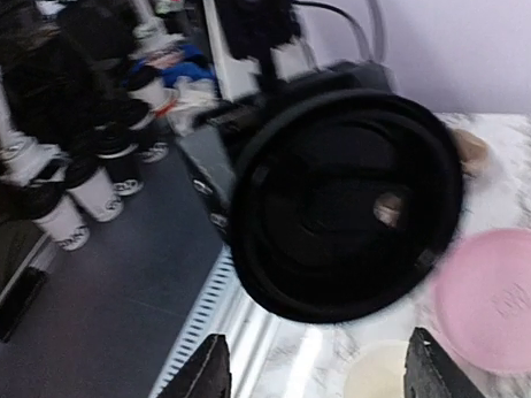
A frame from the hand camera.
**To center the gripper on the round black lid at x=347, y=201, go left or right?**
right

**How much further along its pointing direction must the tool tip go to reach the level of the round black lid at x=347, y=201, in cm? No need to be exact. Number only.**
6

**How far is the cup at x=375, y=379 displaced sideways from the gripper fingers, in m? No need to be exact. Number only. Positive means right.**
0.05

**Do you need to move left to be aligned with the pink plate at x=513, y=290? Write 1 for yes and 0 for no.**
0

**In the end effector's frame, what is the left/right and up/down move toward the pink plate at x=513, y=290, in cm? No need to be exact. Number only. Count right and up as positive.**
[24, -25]

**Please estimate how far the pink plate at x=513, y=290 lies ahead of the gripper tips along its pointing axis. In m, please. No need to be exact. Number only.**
0.24

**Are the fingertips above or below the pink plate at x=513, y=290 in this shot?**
below

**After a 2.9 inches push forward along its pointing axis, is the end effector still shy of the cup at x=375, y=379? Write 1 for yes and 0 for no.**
1

